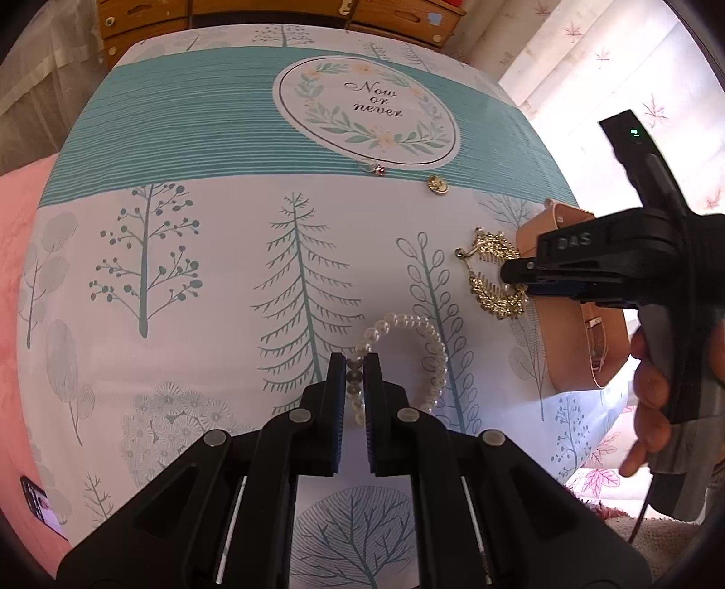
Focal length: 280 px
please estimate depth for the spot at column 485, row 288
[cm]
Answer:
19.6cm
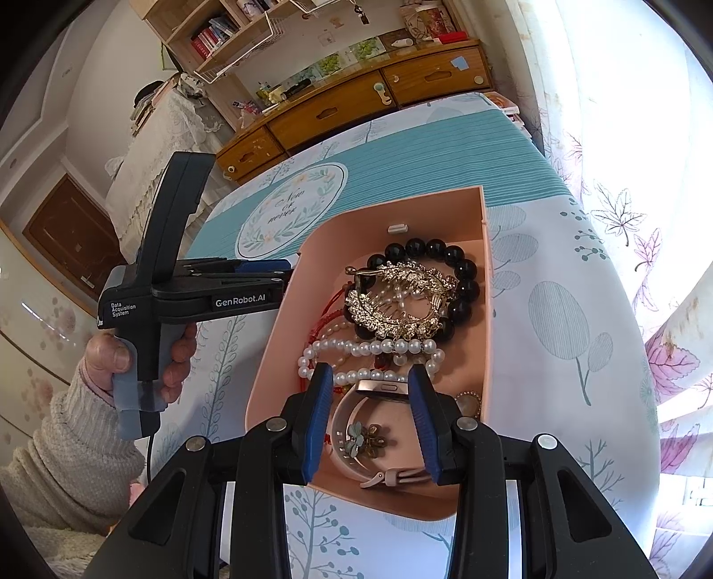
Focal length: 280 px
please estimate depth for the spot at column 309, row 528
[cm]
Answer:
12.9cm
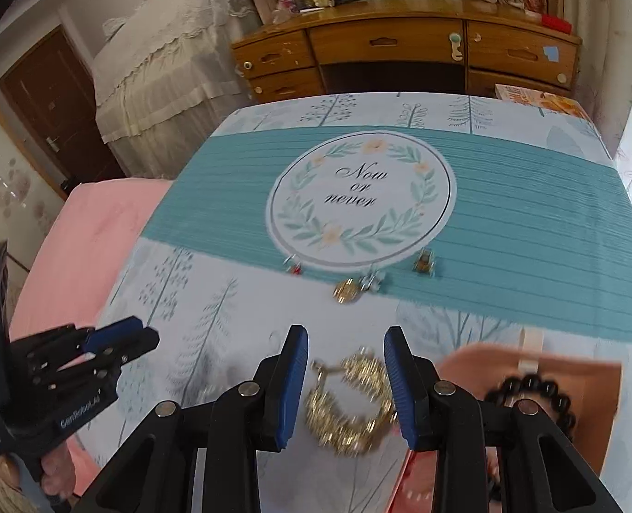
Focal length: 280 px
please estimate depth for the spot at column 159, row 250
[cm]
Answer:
34.9cm
